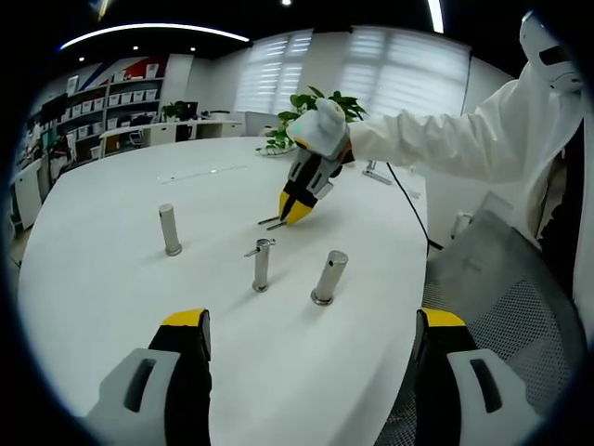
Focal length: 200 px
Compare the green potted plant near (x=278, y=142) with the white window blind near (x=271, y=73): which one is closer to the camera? The green potted plant.
